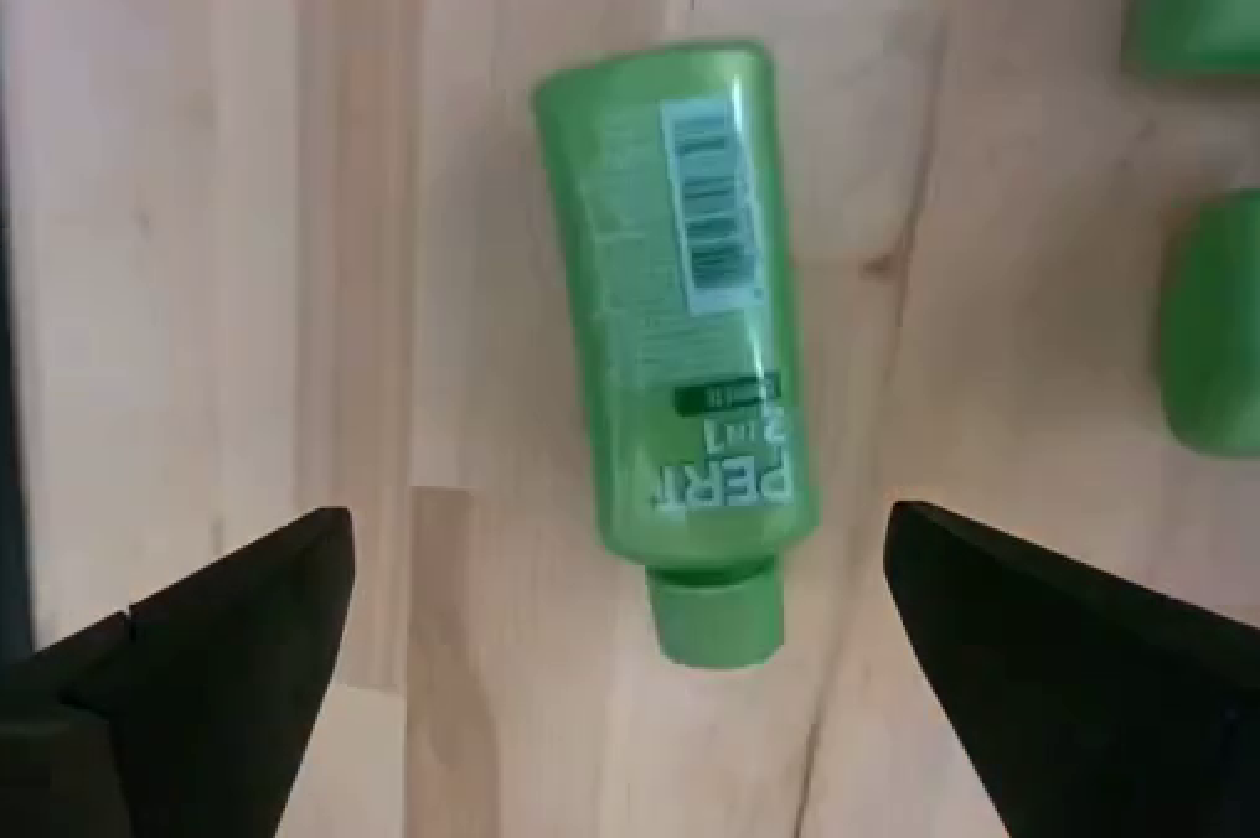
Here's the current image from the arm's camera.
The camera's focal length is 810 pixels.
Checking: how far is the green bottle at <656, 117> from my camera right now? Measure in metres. Approximately 0.115 metres
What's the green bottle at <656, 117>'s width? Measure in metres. Approximately 0.032 metres
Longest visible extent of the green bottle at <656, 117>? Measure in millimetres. Approximately 97 millimetres
